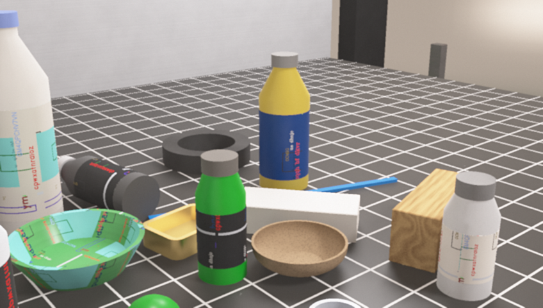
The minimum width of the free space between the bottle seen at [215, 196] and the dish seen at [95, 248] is 1.9 in.
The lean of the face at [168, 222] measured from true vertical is 0°.
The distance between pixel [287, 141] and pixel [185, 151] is 6.0 in.
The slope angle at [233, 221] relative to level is 90°.
